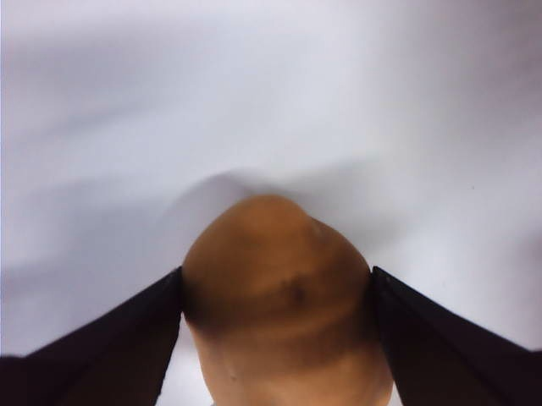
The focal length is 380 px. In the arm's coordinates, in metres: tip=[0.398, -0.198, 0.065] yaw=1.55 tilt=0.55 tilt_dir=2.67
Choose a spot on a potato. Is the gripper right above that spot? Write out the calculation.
Potato: pixel (284, 297)
Where the gripper would land: (277, 281)
Offset right in the image ~ -0.004 m
Offset up in the image ~ -0.003 m
Image right, in the arm's axes = (cos(yaw), sin(yaw)) = (cos(1.55), sin(1.55)) = (0.021, 1.000)
Image up, in the arm's axes = (-sin(yaw), cos(yaw)) = (-1.000, 0.021)
Move = offset right * image right + offset up * image up = -0.004 * (0.021, 1.000) + (-0.003) * (-1.000, 0.021) = (0.003, -0.004) m
New position = tip + move = (0.398, -0.198) + (0.003, -0.004) = (0.401, -0.202) m
Length of the move = sqrt(0.003**2 + (-0.004)**2) = 0.005 m
Lined up (within 0.02 m)? 0.005 < 0.02, so yes
